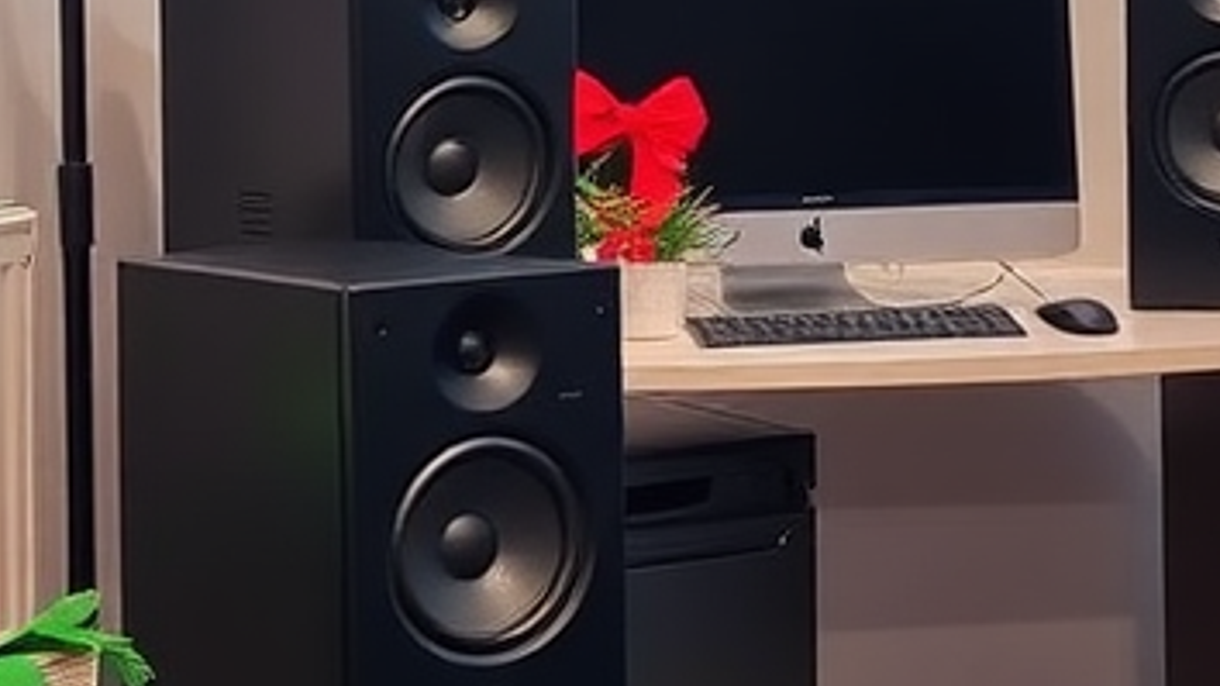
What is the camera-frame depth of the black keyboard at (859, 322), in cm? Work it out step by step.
Edge pixels: (689, 330), (1016, 318)
Actual size across the view ≈ 33.3 cm
Size in pixels = √((1016 − 689)² + (330 − 318)²) = 327 px
Focal length ≈ 4260 px
Distance from the camera = focal length × actual size / size in pixels = 4260 × 33.3 / 327 = 433.8 cm
